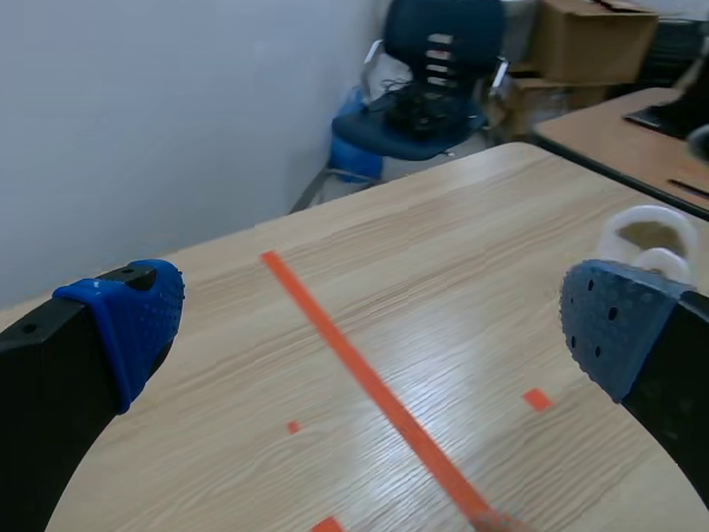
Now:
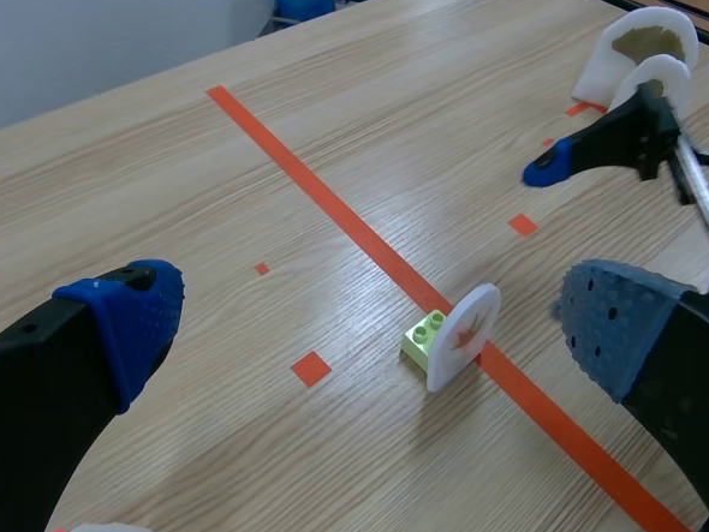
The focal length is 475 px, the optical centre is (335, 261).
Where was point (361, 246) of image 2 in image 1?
[383, 412]
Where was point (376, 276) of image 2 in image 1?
[396, 443]
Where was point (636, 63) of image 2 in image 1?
[640, 249]
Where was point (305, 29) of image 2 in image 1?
[353, 200]
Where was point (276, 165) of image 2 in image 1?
[314, 327]
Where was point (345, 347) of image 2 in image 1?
[362, 513]
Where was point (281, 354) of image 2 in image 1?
[302, 516]
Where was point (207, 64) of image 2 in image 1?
[263, 230]
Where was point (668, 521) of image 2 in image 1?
out of view
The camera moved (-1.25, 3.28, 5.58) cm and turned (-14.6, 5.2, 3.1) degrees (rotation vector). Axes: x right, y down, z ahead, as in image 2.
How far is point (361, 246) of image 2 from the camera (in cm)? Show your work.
Match in image 1: (383, 412)
Lens distortion: small
Without the rotation = (383, 412) rotated by (14.6, -5.2, -3.1) degrees = (343, 284)
Shift in y = 284 - 246 = 38 px
Pixels from centre = 284 - 261 = 23 px
Depth = (focal length × move down - pixels from centre × move ahead) / shift = (475 × 3.28 - 23 × 5.58) / 38 = (1558 - 128.34) / 38 = 1429.66 / 38 = 37.6 cm
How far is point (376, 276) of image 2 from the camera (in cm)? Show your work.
Match in image 1: (396, 443)
Lens distortion: small
Without the rotation = (396, 443) rotated by (14.6, -5.2, -3.1) degrees = (356, 311)
Shift in y = 311 - 276 = 35 px
Pixels from centre = 311 - 261 = 50 px
Depth = (focal length × move down - pixels from centre × move ahead) / shift = (475 × 3.28 - 50 × 5.58) / 35 = (1558 - 279) / 35 = 1279 / 35 = 36.5 cm
